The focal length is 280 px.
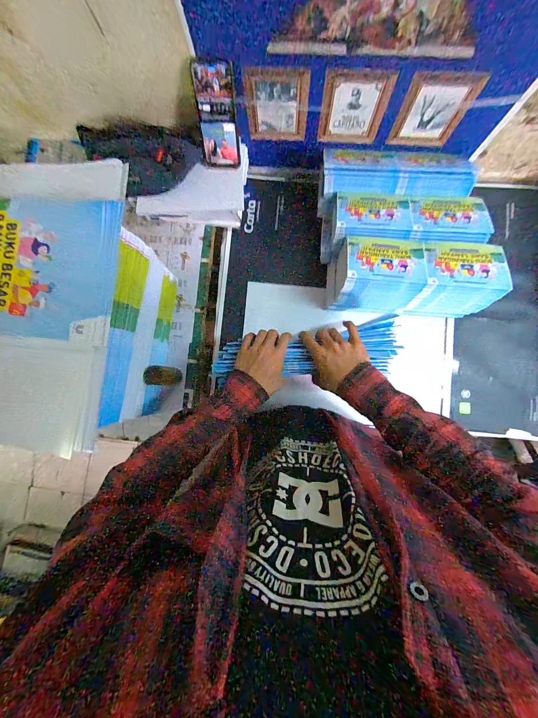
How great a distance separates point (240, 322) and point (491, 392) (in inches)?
25.27

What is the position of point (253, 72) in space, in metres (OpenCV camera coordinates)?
(-0.028, -0.515, 0.505)

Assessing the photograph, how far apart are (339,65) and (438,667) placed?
2.541 ft

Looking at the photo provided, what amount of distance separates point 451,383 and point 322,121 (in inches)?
25.37

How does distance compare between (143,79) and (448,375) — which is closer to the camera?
(143,79)

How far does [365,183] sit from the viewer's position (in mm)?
612

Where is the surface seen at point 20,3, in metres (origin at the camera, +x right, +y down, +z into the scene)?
(-0.400, -0.573, 0.451)

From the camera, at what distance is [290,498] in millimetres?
298

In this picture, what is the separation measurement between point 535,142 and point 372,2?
0.454m

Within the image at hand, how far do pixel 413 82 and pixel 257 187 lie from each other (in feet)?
1.186

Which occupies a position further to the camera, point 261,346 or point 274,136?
point 274,136

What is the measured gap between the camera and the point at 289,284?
72.2cm

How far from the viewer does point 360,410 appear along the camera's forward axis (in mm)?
423

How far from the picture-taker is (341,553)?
0.785ft

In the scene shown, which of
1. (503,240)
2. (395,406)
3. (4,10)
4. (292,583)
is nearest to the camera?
(292,583)

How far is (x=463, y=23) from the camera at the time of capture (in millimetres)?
409

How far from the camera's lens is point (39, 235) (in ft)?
1.448

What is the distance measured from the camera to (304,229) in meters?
0.725

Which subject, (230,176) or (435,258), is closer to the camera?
(435,258)

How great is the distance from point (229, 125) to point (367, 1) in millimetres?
275

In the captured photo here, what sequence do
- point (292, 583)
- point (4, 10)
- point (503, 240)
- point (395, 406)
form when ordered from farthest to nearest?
point (503, 240) > point (4, 10) > point (395, 406) > point (292, 583)

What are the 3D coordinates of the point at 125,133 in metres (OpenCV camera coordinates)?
(-0.282, -0.444, 0.551)

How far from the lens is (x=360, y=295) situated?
60.4 centimetres
